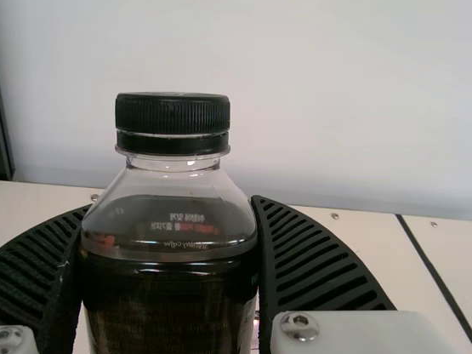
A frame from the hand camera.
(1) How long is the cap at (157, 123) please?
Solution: 0.03 meters
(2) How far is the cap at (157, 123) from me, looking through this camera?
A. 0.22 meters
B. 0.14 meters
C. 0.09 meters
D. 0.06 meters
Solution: C. 0.09 meters
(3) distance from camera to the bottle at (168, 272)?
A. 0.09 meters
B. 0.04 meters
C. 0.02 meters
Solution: A. 0.09 meters
